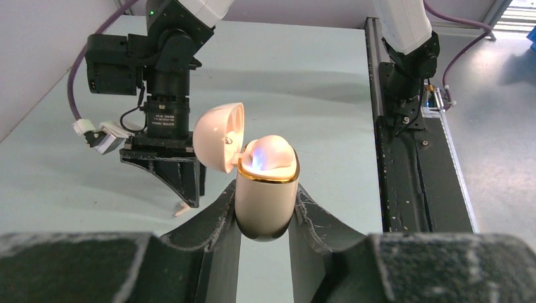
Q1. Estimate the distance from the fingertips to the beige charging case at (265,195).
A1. 57 millimeters

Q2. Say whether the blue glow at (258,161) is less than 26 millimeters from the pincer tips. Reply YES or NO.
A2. NO

